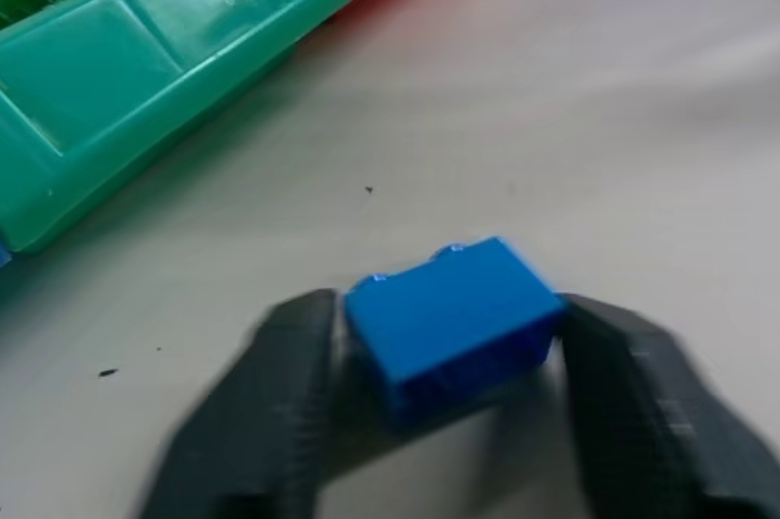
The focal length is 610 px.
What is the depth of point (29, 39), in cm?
10.5
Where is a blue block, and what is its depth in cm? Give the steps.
Location: (451, 319)
Opposite edges: (374, 360), (543, 281)
Span in pixels = √((543 - 374)² + (360 - 281)²) = 187 px
Real span ≈ 3.2 cm
Depth = focal length × real span / span in pixels = 610 × 3.2 / 187 = 10.4 cm
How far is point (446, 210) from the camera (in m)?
0.139
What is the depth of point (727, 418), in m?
0.069
